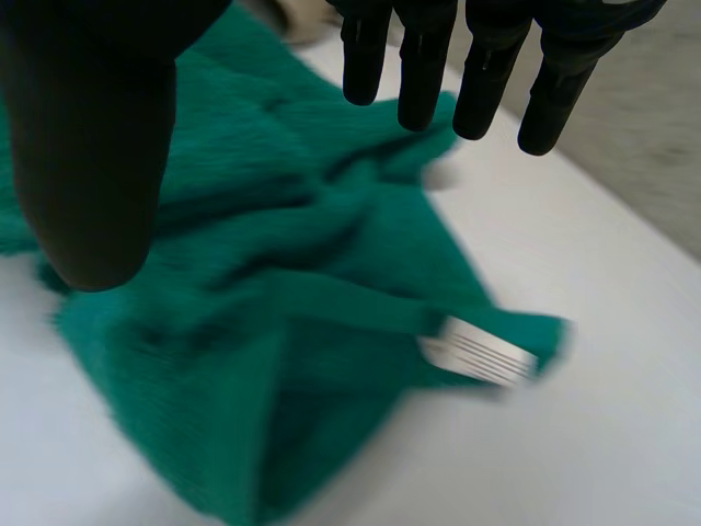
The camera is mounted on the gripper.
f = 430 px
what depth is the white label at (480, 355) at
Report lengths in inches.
Approximately 9 inches.
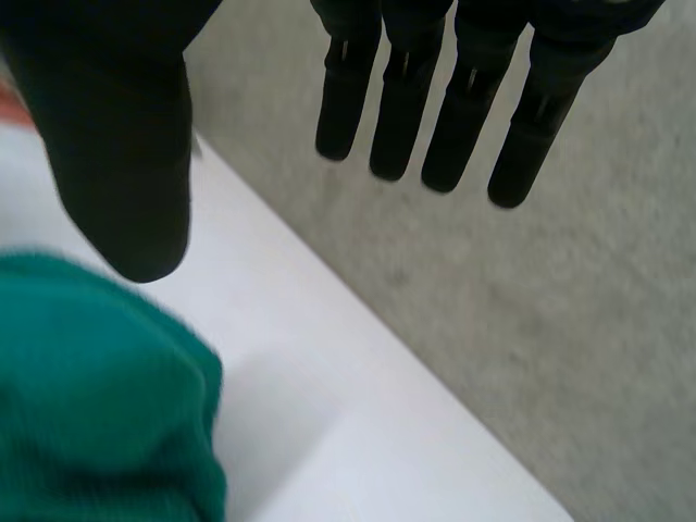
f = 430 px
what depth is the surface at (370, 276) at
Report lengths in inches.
Approximately 27 inches.
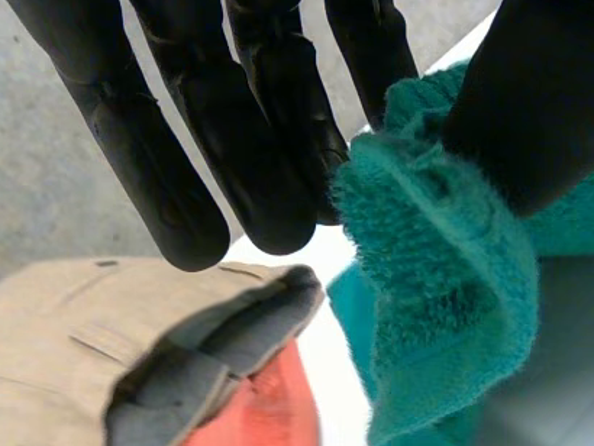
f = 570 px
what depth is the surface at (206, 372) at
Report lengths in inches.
Approximately 15 inches.
